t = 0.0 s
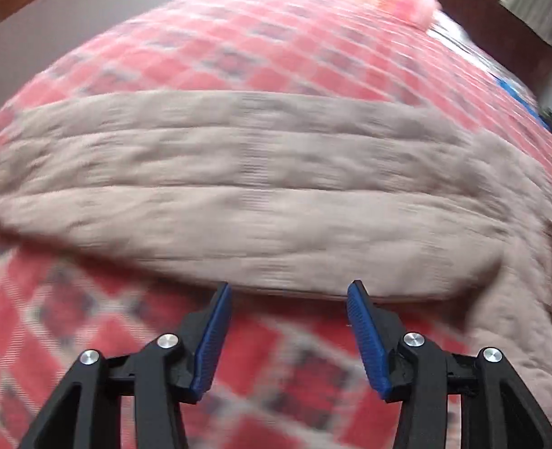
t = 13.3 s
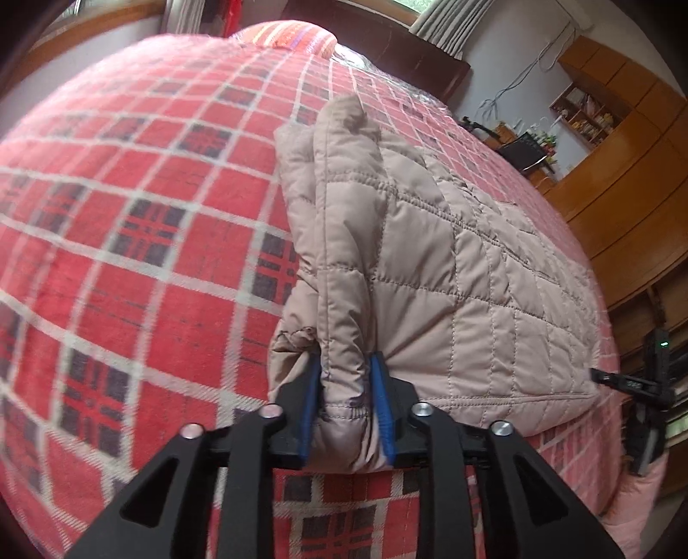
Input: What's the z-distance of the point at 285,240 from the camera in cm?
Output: 15.8 cm.
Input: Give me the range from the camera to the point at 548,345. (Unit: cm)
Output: 15.7 cm.
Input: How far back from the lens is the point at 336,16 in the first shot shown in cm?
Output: 36.0 cm.
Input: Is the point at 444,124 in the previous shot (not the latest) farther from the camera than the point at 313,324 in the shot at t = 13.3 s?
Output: Yes.
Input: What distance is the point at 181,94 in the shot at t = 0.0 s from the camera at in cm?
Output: 20.5 cm.
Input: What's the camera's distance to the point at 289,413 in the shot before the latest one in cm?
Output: 12.8 cm.
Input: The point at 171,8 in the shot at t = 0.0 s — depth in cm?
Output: 29.7 cm.
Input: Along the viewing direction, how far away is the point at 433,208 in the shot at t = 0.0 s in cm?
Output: 18.9 cm.
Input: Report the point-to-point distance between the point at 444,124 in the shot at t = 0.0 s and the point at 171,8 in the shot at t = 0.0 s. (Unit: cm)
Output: 40.5 cm.
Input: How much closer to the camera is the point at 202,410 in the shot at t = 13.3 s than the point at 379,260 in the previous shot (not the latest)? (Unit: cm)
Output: 6.2 cm.
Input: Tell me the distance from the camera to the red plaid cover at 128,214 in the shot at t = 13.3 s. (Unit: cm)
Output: 11.6 cm.
